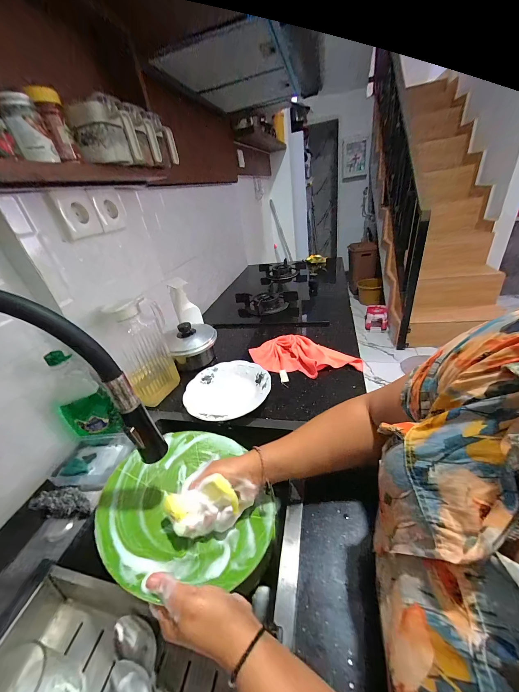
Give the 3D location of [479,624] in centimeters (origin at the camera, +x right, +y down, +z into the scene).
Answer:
(13.6, 17.3, 15.7)

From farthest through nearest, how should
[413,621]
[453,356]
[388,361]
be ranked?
1. [388,361]
2. [453,356]
3. [413,621]

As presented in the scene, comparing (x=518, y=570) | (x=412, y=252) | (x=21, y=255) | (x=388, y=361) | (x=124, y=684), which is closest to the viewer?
(x=518, y=570)

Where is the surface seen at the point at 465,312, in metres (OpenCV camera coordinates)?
(1.715, -0.275, 2.112)

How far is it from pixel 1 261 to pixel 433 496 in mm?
687

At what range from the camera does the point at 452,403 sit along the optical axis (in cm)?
22.7

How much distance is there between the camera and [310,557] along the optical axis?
34.6cm

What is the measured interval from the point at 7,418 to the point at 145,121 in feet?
2.009

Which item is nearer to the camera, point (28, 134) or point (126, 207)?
point (28, 134)

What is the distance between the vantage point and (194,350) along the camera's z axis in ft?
2.371

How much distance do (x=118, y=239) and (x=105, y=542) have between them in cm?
60.1

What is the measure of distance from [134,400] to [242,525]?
0.794 ft

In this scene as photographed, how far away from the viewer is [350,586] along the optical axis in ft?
1.051

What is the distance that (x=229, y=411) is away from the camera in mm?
570

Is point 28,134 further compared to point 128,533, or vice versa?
point 28,134

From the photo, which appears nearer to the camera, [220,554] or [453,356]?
[453,356]

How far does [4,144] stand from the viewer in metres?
0.346

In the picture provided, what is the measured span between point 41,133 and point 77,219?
0.164 meters

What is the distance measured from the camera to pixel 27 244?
43.9cm

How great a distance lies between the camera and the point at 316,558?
34.5 cm

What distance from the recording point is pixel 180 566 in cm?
30.8

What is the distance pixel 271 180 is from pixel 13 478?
102.31 inches

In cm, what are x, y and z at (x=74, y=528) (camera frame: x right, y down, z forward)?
(-30.8, 30.4, 42.1)
